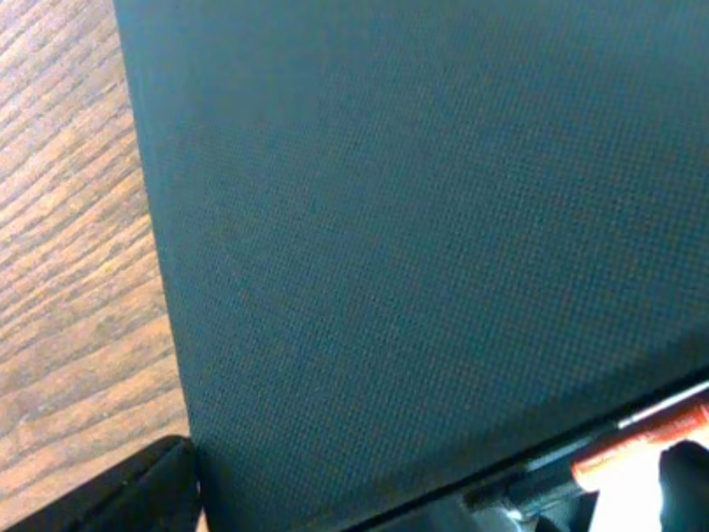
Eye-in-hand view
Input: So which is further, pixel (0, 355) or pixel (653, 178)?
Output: pixel (0, 355)
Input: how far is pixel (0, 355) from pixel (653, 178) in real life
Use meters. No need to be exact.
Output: 0.22 metres
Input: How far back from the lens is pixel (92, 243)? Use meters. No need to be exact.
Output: 0.19 metres
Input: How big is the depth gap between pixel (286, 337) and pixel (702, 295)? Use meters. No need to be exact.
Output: 0.03 metres
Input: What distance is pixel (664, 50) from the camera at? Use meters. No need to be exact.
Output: 0.07 metres
